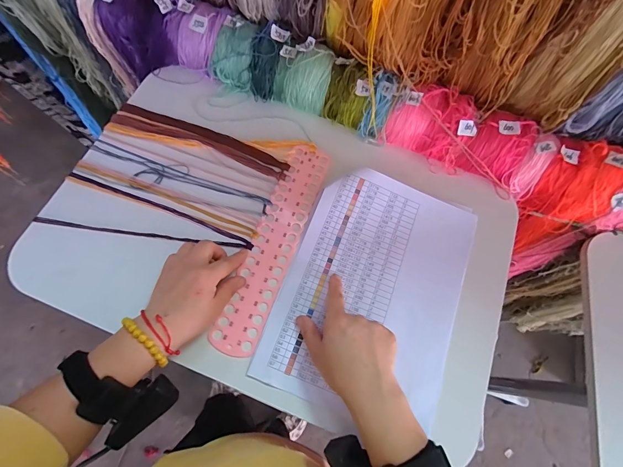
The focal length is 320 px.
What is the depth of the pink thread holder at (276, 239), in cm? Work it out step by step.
Opposite edges: (318, 148), (226, 354)
Actual size ≈ 29.1 cm
Size in pixels = √((318 − 226)² + (354 − 148)²) = 226 px
Distance from the camera = focal length × actual size / size in pixels = 320 × 29.1 / 226 = 41.2 cm
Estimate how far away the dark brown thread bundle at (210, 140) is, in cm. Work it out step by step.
Opposite edges: (118, 111), (288, 169)
Actual size ≈ 25.9 cm
Size in pixels = √((288 − 118)² + (169 − 111)²) = 180 px
Distance from the camera = focal length × actual size / size in pixels = 320 × 25.9 / 180 = 46.0 cm
